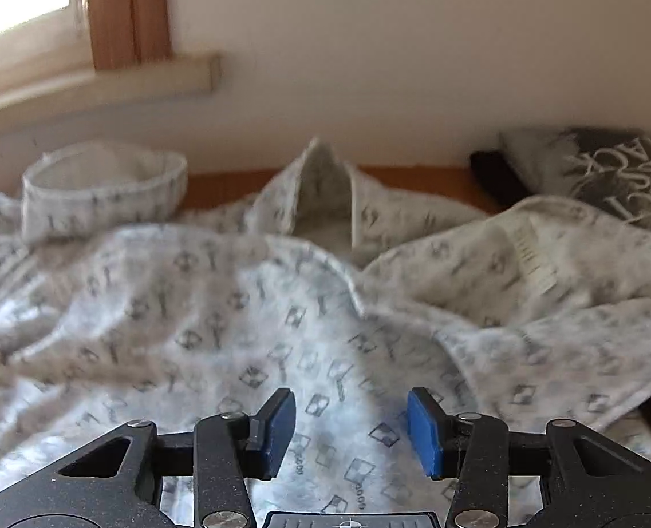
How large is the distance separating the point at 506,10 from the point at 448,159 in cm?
16.0

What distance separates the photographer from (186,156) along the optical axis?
371 millimetres

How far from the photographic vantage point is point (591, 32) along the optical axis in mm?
325

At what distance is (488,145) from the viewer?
15.47 inches

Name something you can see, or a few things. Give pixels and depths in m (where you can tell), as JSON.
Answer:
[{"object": "hood", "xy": [572, 290]}, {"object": "grey printed garment", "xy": [646, 187], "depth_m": 0.283}]

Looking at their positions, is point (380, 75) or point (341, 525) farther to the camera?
point (380, 75)

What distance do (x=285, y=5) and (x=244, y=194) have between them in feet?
0.537

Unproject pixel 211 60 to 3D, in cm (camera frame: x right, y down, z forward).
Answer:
(-8.9, -15.7, 29.8)

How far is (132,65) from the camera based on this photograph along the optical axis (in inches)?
11.86

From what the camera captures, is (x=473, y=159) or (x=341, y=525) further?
(x=473, y=159)

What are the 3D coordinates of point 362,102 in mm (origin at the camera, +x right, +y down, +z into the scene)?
(31, -143, 362)

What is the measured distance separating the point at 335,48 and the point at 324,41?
0.011 meters

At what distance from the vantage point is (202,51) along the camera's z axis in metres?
0.317

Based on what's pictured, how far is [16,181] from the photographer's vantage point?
352mm

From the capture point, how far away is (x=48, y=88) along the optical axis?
0.279 metres

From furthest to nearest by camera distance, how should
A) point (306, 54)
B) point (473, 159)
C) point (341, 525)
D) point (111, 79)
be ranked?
1. point (473, 159)
2. point (306, 54)
3. point (111, 79)
4. point (341, 525)

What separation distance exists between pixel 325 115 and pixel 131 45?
0.180 meters

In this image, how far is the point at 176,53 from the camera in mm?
313
